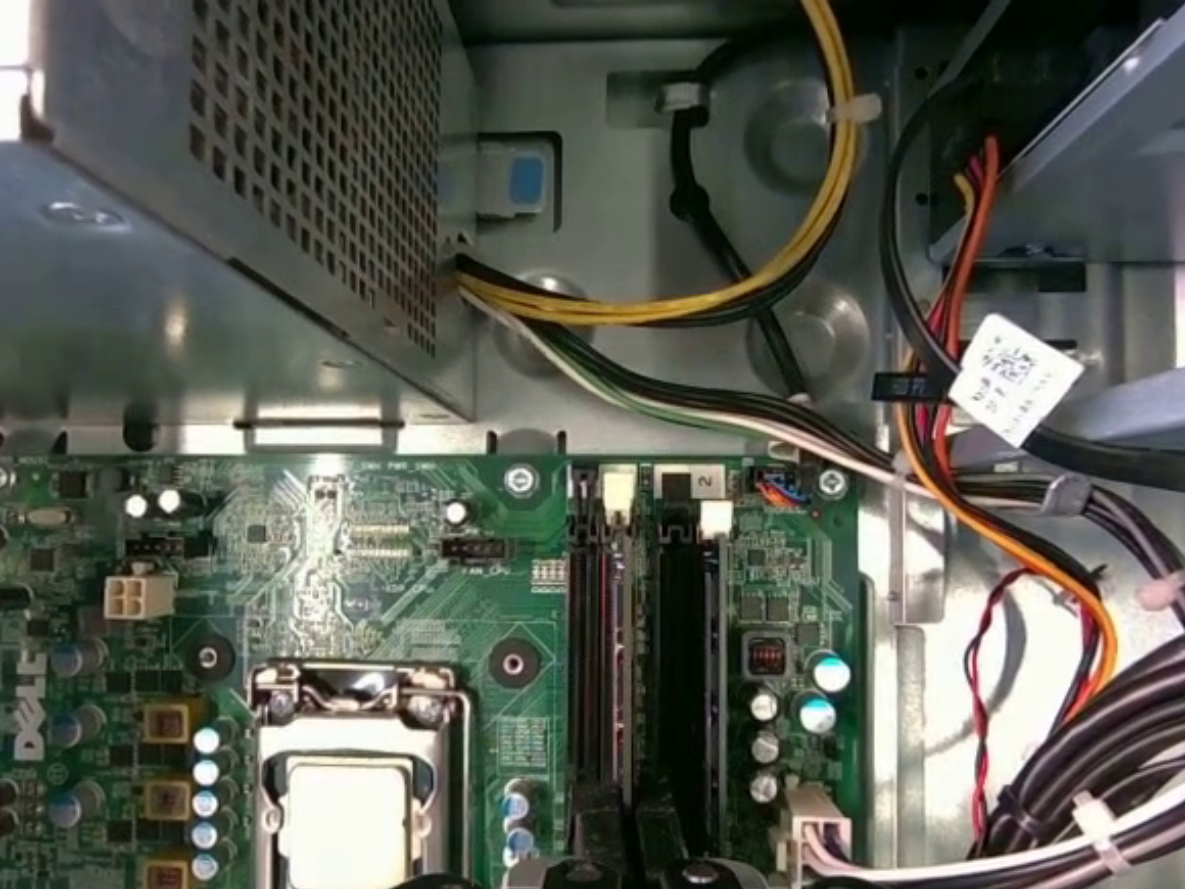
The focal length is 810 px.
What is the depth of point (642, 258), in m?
0.203
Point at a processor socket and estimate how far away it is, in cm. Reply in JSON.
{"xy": [364, 781], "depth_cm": 18.6}
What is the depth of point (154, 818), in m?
0.190
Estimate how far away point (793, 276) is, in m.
0.163
